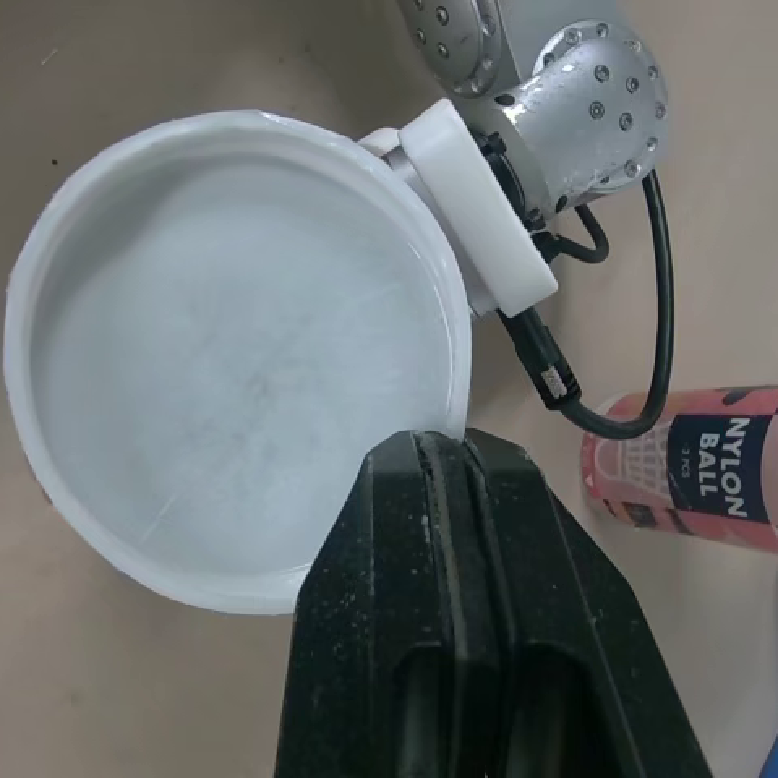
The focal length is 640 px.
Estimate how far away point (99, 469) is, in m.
0.100
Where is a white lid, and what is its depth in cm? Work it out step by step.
Position in the image: (237, 295)
Edges: (63, 515), (394, 174)
Span in the image = √((394 - 63)² + (515 - 174)²) = 475 px
Real span ≈ 7.1 cm
Distance from the camera = focal length × real span / span in the image = 640 × 7.1 / 475 = 9.6 cm
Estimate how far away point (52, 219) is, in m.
0.088
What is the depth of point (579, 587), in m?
0.062
